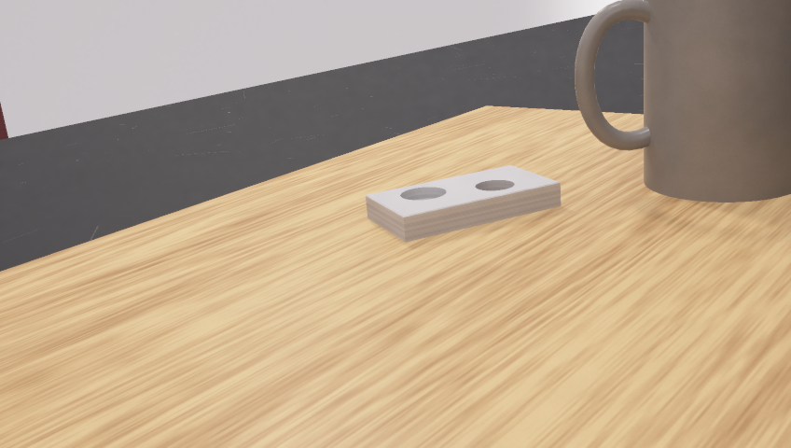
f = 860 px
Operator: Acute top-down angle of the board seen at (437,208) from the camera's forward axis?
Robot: ~67°
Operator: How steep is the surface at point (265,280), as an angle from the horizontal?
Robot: ~0°
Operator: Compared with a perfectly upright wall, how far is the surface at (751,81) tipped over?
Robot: ~0°
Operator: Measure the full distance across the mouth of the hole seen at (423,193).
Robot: ~23 mm
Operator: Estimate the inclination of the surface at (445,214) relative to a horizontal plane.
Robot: ~90°
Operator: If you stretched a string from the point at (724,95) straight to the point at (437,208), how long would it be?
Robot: ~144 mm
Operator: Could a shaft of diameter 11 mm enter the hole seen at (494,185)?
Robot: Yes
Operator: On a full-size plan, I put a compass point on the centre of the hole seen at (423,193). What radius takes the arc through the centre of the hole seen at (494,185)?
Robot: ~37 mm
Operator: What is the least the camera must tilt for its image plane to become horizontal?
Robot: ~72°
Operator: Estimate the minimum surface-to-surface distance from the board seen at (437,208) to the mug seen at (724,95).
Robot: ~33 mm
